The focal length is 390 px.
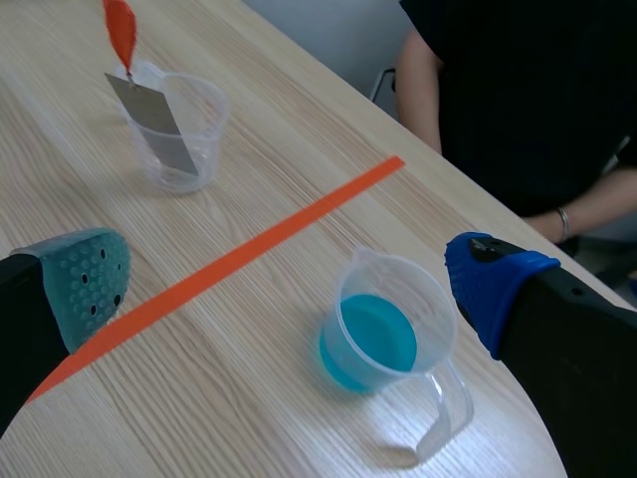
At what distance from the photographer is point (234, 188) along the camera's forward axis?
0.418m

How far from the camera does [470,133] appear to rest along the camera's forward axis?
67.4cm

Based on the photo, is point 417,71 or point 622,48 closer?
point 622,48

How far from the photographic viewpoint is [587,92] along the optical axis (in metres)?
0.584

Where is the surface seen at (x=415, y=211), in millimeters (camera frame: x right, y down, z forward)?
(109, -31, 467)

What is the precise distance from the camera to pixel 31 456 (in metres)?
0.246

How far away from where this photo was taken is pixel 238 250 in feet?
1.224

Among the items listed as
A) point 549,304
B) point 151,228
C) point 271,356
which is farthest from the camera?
point 151,228

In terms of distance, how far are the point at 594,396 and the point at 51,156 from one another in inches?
18.15

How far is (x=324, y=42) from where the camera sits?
0.893 meters

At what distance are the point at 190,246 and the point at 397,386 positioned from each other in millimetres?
225

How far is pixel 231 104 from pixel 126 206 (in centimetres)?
20.2

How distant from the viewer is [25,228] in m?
0.332

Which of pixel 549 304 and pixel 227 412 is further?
pixel 227 412

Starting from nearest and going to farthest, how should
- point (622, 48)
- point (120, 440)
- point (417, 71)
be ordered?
point (120, 440)
point (622, 48)
point (417, 71)

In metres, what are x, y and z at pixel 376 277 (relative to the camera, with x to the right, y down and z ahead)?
(0.042, 0.032, 0.316)

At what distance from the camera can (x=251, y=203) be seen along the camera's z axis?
0.411 m

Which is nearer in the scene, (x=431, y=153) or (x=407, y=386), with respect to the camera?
(x=407, y=386)

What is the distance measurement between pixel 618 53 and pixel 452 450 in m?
0.588

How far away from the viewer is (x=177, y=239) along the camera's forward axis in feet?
1.195

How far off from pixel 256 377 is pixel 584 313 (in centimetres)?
27.9

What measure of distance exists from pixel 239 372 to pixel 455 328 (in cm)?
16.9

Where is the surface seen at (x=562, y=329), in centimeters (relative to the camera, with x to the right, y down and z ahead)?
(4.5, 1.7, 7.3)
